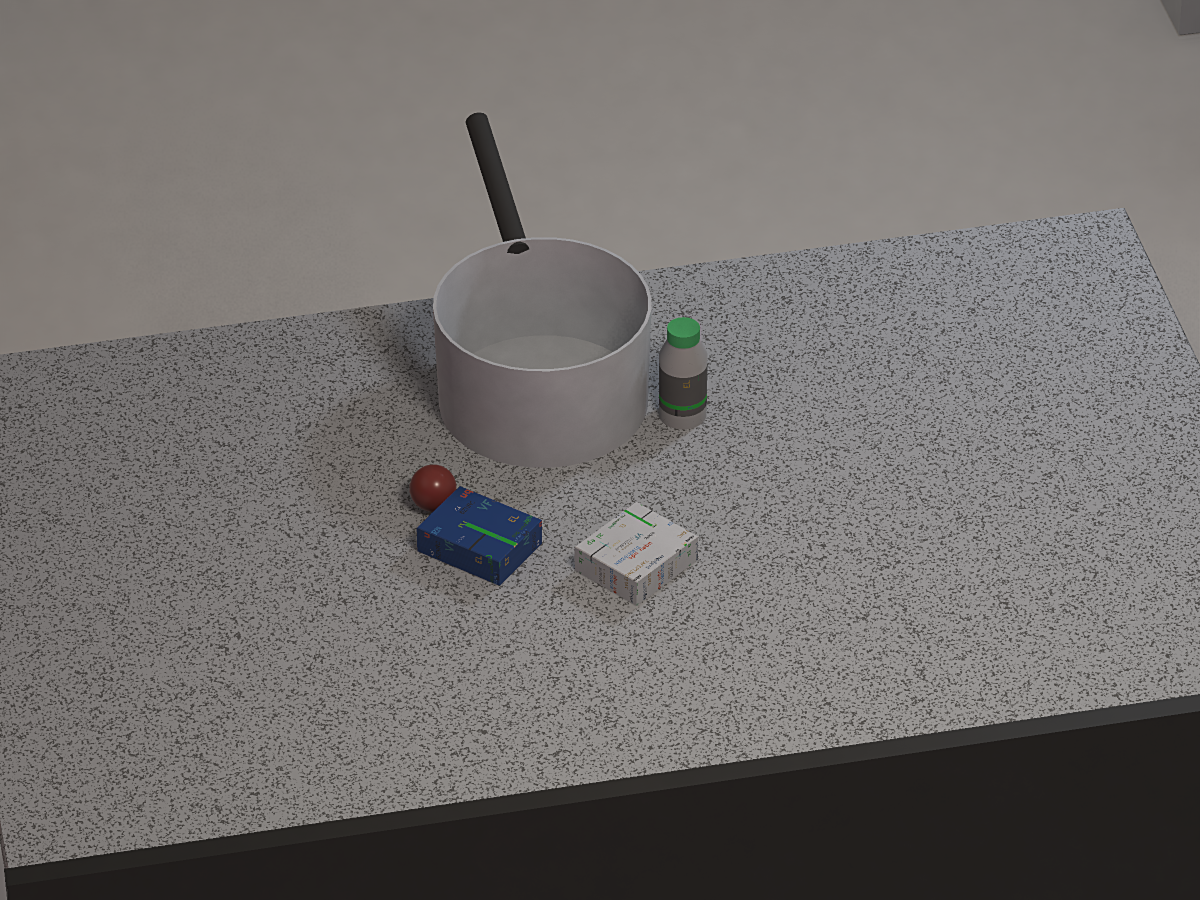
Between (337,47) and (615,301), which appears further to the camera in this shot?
(337,47)

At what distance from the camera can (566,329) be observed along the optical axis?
492.0cm

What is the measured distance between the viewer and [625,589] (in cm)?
463.3

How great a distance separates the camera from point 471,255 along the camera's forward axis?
4.84 meters

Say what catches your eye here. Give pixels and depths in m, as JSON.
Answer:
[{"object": "box", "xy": [636, 553], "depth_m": 4.645}, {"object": "bottle", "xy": [683, 376], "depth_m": 4.785}]

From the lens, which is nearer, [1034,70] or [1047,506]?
[1047,506]

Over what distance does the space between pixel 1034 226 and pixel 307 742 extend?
0.99 meters

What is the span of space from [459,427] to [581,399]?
5.13 inches

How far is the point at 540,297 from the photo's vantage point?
4.90m

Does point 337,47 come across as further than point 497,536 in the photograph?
Yes

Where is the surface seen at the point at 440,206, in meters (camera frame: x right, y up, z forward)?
(-0.187, 0.285, 6.141)

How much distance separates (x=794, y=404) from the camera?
4853 mm

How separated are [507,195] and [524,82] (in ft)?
4.77

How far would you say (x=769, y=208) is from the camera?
6.14 m

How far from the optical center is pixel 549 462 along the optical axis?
15.677ft

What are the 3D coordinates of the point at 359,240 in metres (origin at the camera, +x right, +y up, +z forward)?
(-0.280, 0.244, 6.091)

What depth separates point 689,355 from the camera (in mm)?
4777

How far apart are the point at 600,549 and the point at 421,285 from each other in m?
1.42
